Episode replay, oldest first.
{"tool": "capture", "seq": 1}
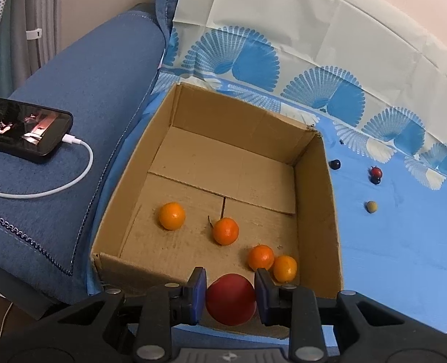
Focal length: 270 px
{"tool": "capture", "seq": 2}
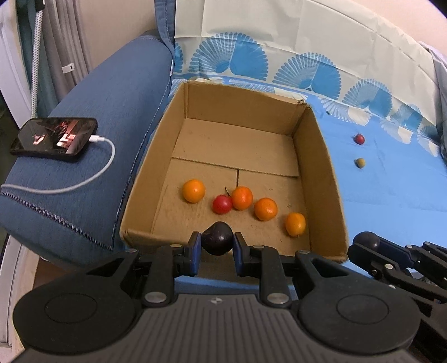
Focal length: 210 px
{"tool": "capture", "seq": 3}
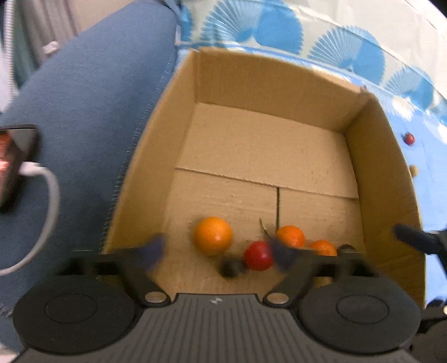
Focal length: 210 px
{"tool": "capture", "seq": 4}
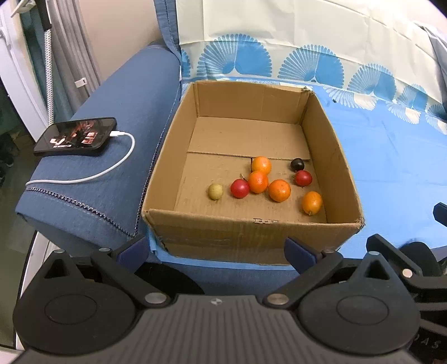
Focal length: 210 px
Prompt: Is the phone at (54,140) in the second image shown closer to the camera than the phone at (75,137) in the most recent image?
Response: yep

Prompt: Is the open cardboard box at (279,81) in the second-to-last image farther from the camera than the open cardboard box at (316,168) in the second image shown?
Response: nope

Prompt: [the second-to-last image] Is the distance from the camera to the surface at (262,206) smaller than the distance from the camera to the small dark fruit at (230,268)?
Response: nope

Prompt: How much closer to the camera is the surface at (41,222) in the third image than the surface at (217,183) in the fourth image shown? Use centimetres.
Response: 27.5 cm

